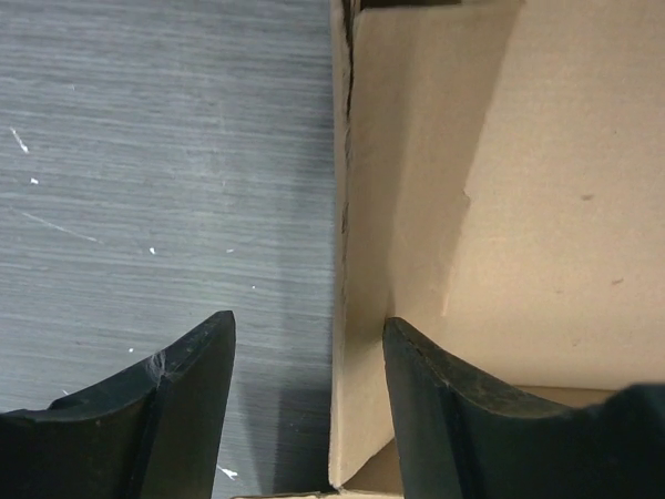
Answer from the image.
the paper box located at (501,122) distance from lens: 149 millimeters
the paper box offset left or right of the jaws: 68 millimeters right
